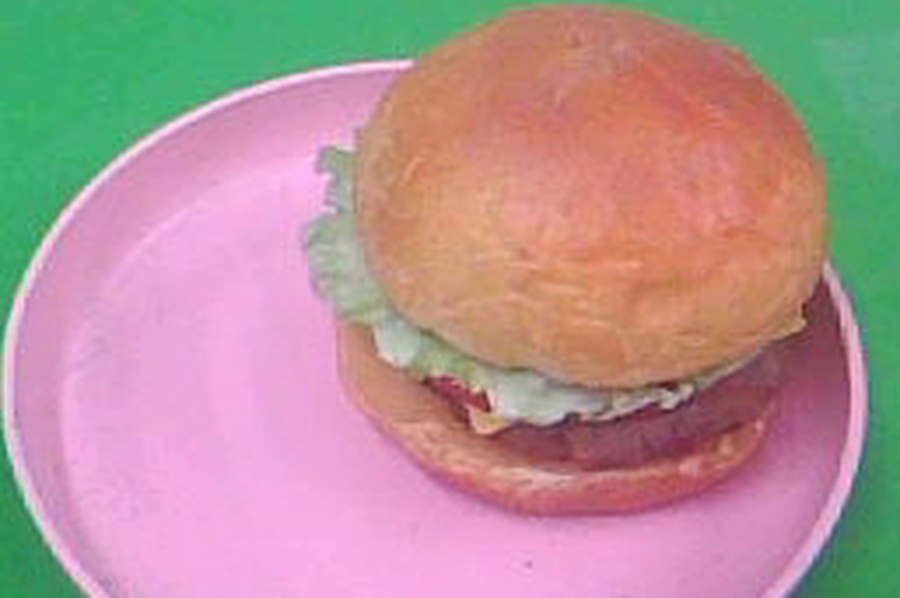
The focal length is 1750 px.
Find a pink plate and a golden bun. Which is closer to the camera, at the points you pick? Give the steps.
Pink plate: pixel (215, 494), depth ≈ 43.4 cm
Golden bun: pixel (590, 194), depth ≈ 36.9 cm
Compare the depths: 36.9 < 43.4
Answer: golden bun
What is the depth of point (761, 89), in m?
0.389
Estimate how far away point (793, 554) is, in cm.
40.0
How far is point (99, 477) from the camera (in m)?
0.439
